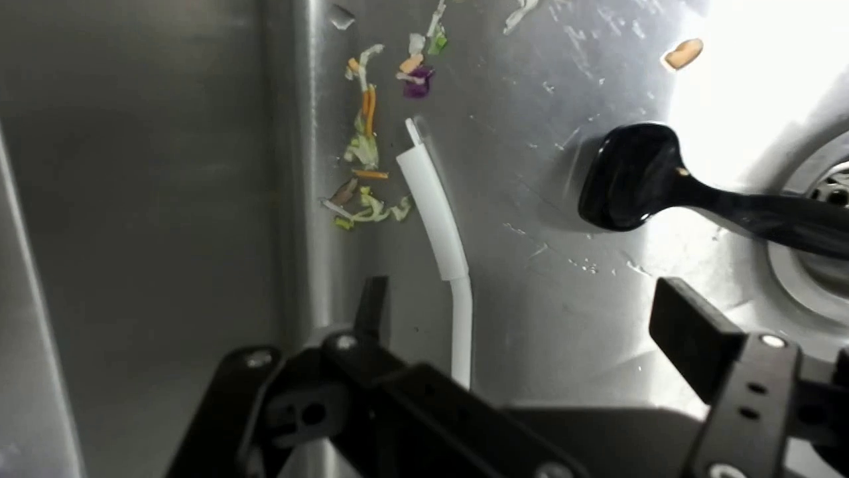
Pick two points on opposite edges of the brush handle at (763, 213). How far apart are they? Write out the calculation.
Real size ≈ 2.1 cm
Edges: (758, 236), (768, 195)
Size in the image = √((768 − 758)² + (236 − 195)²) = 42 px
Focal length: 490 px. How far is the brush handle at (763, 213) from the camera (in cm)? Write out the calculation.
Distance = focal length × real size ÷ size in the image = 490 × 2.1 ÷ 42 = 24.5 cm
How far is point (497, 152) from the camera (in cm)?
26.6
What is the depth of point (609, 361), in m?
0.295
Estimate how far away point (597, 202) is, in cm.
24.0
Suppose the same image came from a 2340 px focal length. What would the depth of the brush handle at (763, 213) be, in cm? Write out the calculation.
Distance = focal length × real size ÷ size in the image = 2340 × 2.1 ÷ 42 = 117.0 cm
